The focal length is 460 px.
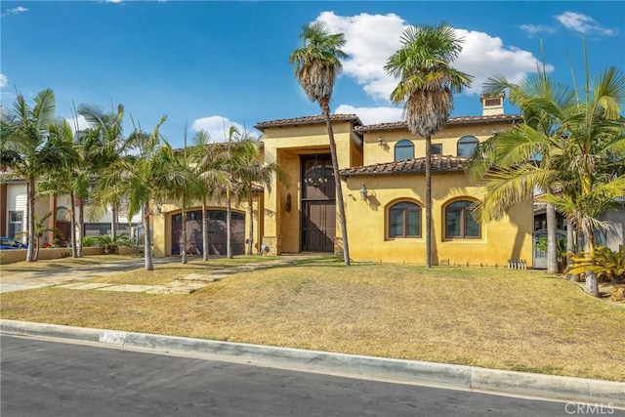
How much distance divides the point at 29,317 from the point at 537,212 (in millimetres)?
24338

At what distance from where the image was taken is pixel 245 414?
4.68 metres

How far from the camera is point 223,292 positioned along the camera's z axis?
11.5m

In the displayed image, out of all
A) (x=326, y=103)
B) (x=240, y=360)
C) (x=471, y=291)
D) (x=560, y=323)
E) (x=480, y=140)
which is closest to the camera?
(x=240, y=360)

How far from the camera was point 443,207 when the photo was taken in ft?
58.1

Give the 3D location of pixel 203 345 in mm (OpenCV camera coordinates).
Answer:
(-1727, 2168, 7328)

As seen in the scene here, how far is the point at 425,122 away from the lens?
15.0 meters

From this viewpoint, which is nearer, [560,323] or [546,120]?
[560,323]

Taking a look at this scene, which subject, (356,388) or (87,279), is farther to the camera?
(87,279)

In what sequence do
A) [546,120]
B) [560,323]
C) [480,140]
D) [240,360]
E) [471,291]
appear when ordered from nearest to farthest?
[240,360] < [560,323] < [471,291] < [546,120] < [480,140]

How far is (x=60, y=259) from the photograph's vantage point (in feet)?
70.5

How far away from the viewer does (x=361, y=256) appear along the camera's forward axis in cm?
1858

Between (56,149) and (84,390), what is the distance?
16.1 metres

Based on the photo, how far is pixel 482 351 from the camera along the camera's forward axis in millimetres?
6734

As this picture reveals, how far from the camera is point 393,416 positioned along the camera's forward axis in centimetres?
468

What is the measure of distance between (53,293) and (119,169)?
485cm

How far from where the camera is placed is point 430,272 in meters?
14.0

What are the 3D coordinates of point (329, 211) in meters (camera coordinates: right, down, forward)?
(0.89, 0.15, 24.17)

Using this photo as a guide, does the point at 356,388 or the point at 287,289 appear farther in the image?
the point at 287,289

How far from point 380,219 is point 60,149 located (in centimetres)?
1330

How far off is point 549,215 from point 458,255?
11.8 feet

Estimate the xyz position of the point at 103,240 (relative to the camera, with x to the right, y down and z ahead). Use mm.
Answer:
(-11814, 1817, 26062)

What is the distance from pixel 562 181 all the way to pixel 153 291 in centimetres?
1106
